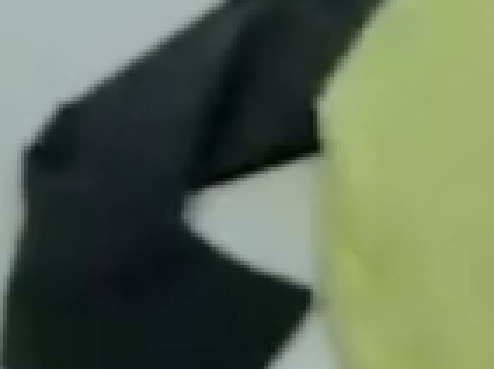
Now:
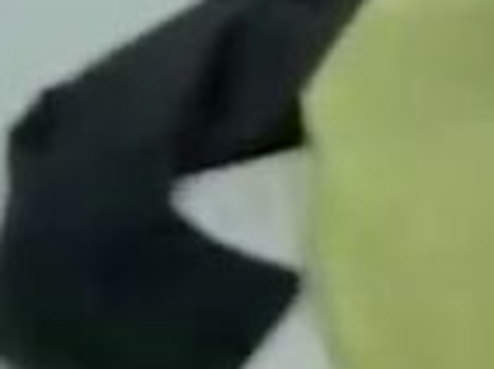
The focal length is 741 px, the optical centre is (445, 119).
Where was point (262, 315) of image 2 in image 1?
[273, 332]
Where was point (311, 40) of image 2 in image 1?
[329, 41]
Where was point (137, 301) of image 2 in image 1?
[150, 321]
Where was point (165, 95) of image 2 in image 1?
[181, 106]
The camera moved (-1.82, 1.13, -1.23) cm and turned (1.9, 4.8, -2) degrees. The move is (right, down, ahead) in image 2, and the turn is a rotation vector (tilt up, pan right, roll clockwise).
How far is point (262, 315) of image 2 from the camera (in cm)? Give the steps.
Same point in image 1: (273, 332)
Lens distortion: too large to triangulate
Depth ≈ 25.8 cm
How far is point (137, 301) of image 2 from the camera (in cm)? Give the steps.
Same point in image 1: (150, 321)
Lens distortion: too large to triangulate
Depth ≈ 25.1 cm
